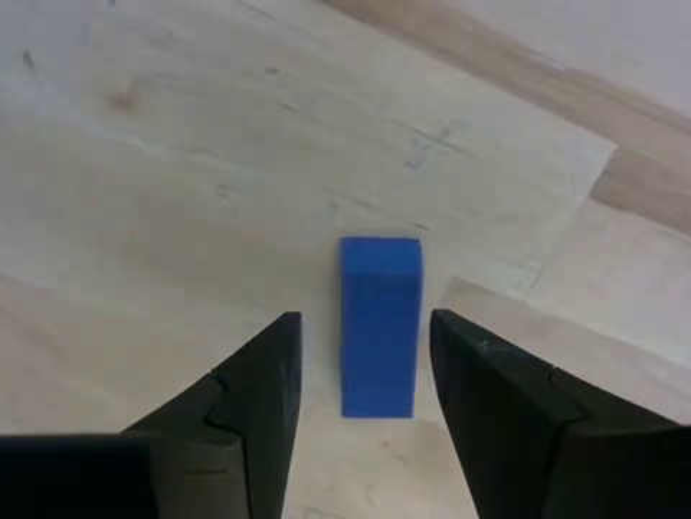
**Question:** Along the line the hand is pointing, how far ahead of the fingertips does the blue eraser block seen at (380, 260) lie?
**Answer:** Around 11mm forward.

